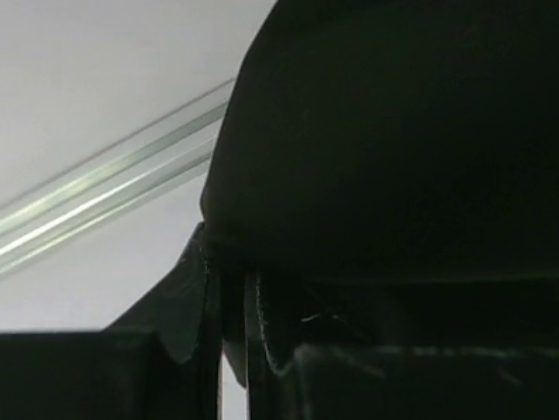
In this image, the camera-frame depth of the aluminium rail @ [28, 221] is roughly 334 millimeters.
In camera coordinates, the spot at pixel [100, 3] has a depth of 234 millimeters.
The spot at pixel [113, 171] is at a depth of 325 millimeters.
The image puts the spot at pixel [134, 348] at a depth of 35 millimeters.
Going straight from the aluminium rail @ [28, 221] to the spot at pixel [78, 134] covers 72 millimeters.
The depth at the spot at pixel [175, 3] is 248 millimeters.
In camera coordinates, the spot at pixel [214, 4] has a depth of 257 millimeters.
